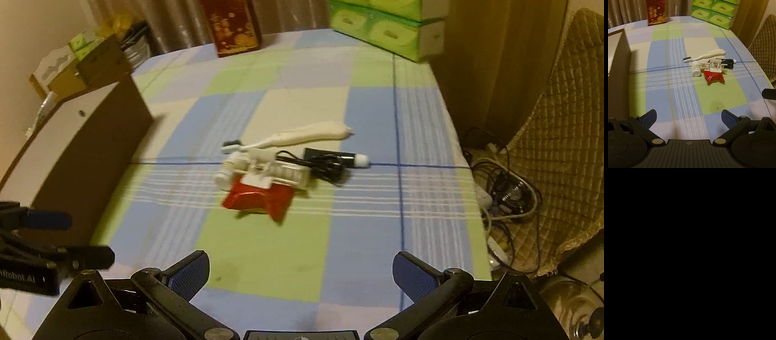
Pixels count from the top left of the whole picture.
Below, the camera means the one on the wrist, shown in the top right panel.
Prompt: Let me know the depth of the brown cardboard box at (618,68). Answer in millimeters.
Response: 219 millimeters

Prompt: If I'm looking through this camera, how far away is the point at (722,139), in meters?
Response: 0.062 meters

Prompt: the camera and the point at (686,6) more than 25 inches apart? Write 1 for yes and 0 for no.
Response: 1

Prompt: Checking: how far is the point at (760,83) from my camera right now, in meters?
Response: 0.345 meters

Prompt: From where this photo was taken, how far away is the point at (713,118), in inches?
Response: 10.3 inches

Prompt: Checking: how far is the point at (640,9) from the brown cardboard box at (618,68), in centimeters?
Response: 139.4 centimeters

